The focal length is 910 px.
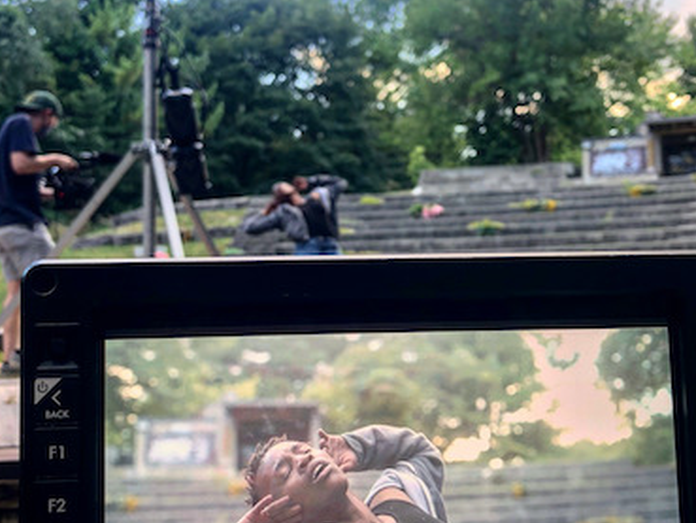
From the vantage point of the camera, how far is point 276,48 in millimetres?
22564

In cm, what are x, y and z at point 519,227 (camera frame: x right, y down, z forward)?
(178, -35, 946)

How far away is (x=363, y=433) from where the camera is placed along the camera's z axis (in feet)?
1.98

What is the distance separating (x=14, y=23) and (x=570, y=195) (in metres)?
10.2

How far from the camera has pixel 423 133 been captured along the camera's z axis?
903 inches

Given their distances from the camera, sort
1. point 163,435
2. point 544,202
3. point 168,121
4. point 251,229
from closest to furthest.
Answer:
1. point 163,435
2. point 168,121
3. point 251,229
4. point 544,202

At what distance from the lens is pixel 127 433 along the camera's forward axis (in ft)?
1.88

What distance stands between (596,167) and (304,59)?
10.8m

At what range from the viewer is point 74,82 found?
728 inches

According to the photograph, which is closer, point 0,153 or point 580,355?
point 580,355

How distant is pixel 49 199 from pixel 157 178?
100 centimetres

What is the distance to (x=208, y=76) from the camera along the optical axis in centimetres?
2187

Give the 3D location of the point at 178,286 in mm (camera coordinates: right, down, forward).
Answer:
(-104, 15, 559)

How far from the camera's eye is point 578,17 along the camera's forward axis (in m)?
21.7

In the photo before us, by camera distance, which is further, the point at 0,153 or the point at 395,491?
the point at 0,153

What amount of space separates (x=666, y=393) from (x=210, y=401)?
303mm

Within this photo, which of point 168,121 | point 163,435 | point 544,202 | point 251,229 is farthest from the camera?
point 544,202

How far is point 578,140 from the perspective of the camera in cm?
2307

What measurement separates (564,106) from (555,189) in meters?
9.99

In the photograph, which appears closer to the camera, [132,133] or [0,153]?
[0,153]

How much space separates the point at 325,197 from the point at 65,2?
1538cm

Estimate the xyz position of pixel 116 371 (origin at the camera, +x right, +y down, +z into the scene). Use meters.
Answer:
(-0.14, 0.07, 0.57)

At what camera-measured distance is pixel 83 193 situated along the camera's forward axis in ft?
10.3
